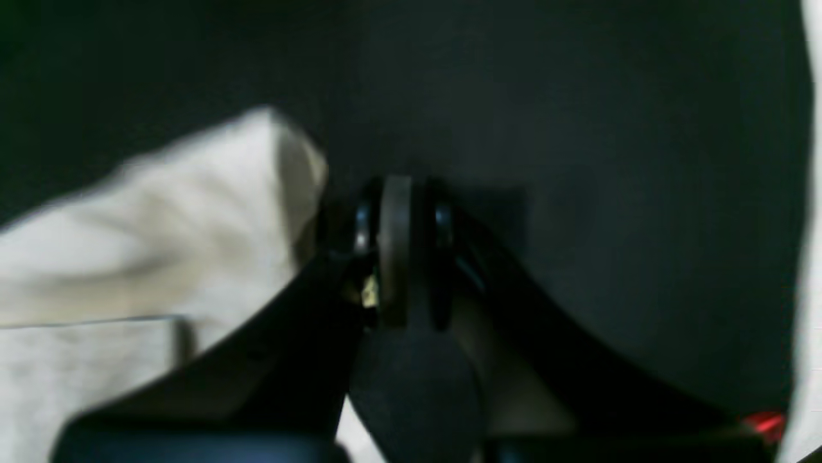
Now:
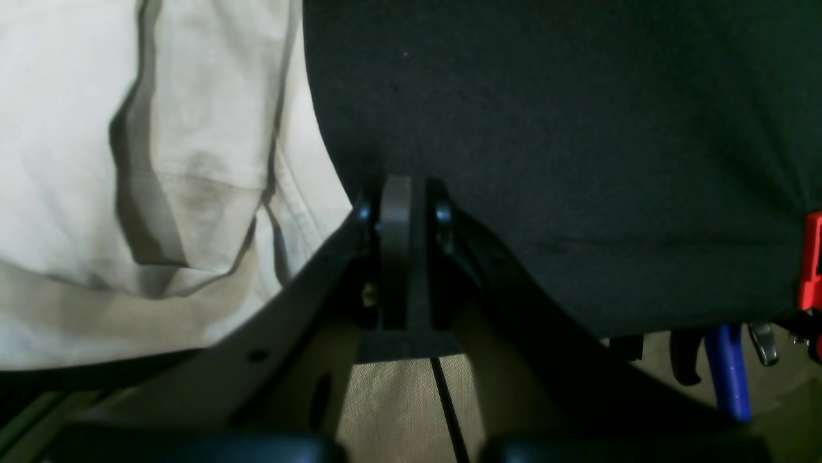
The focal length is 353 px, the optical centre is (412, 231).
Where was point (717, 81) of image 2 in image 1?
[593, 326]
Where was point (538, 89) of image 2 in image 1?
[392, 368]
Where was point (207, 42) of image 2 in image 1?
[66, 379]
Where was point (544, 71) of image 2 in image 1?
[395, 351]
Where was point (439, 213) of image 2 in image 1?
on the gripper
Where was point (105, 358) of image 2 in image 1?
out of view
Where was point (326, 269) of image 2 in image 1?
on the gripper
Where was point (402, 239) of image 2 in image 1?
on the gripper
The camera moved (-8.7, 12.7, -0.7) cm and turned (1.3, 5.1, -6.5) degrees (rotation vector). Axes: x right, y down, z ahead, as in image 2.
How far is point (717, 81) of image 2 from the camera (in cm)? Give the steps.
Same point in image 1: (593, 326)
Lens distortion: small
With the camera's turn undone = (593, 326) rotated by (-1.3, -5.1, 6.5) degrees = (544, 348)
Shift in y = 348 - 81 = 267 px
Pixels from centre = 348 - 231 = 117 px
Depth = (focal length * move down - pixels from centre * move ahead) / shift = (353 * 12.7 - 117 * (-0.7)) / 267 = (4483.1 - (-81.9)) / 267 = 4565 / 267 = 17.1 cm
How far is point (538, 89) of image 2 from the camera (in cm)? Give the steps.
Same point in image 1: (392, 368)
Lens distortion: small
With the camera's turn undone = (392, 368) rotated by (-1.3, -5.1, 6.5) degrees = (344, 374)
Shift in y = 374 - 89 = 285 px
Pixels from centre = 374 - 231 = 143 px
Depth = (focal length * move down - pixels from centre * move ahead) / shift = (353 * 12.7 - 143 * (-0.7)) / 285 = (4483.1 - (-100.1)) / 285 = 4583.2 / 285 = 16.1 cm
